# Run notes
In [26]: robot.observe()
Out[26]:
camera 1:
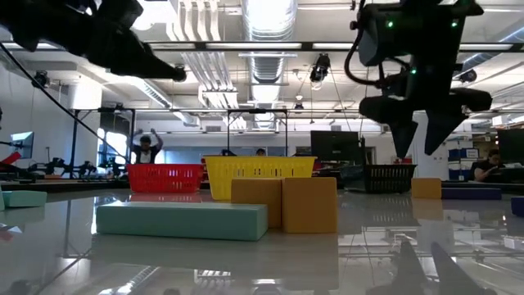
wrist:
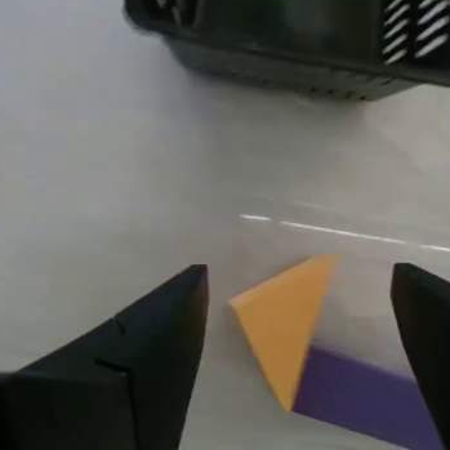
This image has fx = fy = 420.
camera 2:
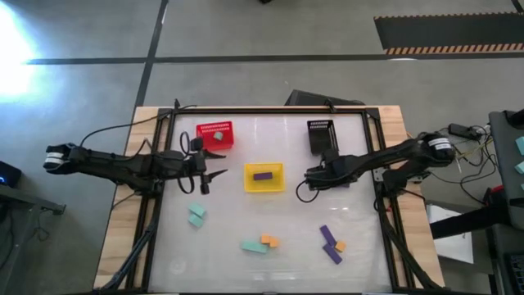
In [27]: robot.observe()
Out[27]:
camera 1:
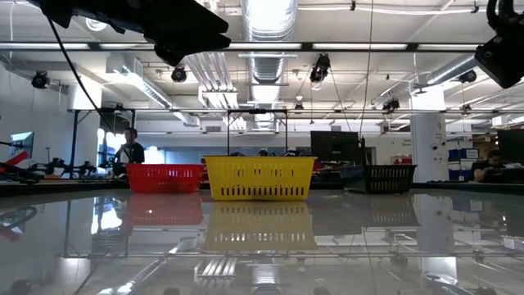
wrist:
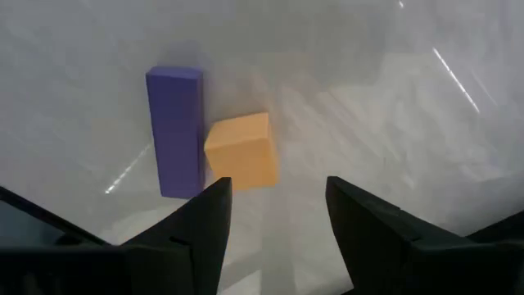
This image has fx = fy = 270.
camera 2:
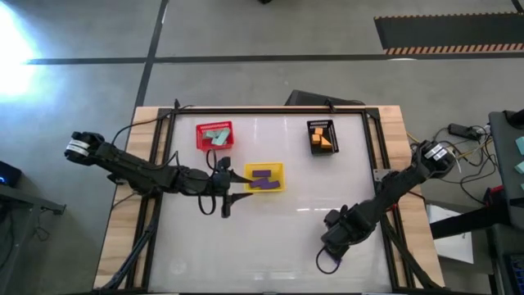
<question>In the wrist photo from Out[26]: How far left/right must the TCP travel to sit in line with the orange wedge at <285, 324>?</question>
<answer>left: 5 mm</answer>
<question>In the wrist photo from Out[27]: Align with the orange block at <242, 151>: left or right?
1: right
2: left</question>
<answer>2</answer>
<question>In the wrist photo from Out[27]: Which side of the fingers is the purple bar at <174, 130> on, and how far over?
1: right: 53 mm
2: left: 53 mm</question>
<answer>2</answer>
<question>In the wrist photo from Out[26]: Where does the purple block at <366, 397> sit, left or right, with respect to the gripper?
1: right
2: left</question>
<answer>1</answer>
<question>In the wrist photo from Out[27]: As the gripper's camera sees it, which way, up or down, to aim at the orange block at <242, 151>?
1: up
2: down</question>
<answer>1</answer>
